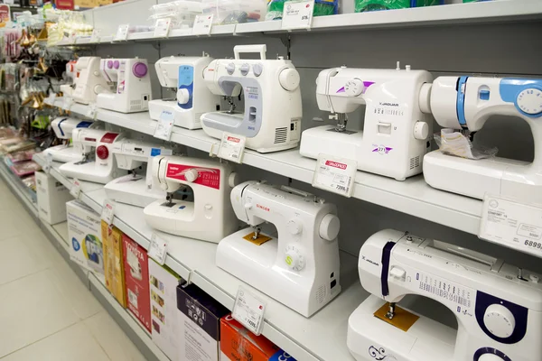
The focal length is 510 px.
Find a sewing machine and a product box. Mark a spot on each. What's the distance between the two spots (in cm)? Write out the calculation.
Sewing machine: at (286, 253), depth ≈ 119.8 cm
Product box: at (136, 281), depth ≈ 169.9 cm
Offset across the image ≈ 51.4 cm
Depth offset = 169.9 - 119.8 = 50.1 cm
Total distance = √(offset across the image² + depth offset²) = √(51.4² + 50.1²) = 71.8 cm
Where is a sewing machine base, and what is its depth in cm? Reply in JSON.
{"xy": [272, 273], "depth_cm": 123.2}
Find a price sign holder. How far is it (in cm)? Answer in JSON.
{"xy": [249, 310], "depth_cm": 117.6}
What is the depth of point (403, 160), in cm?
101.0
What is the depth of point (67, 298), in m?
2.146
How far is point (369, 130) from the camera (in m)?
1.051
